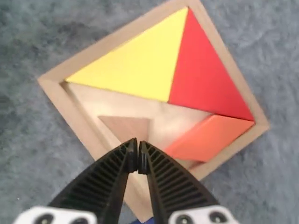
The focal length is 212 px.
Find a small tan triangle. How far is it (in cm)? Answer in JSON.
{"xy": [125, 127], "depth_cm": 14.9}
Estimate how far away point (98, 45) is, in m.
0.140
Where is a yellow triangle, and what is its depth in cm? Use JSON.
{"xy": [140, 61], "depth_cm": 14.4}
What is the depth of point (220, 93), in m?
0.155
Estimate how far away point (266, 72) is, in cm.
17.0
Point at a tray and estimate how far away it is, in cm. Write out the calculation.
Location: (52, 81)
Opposite edges: (114, 32), (201, 179)
Size in pixels = sqrt((201 - 114)**2 + (179 - 32)**2) = 171 px
Real size ~ 12.0 cm
Depth = focal length * real size / size in pixels = 212 * 12.0 / 171 = 14.9 cm
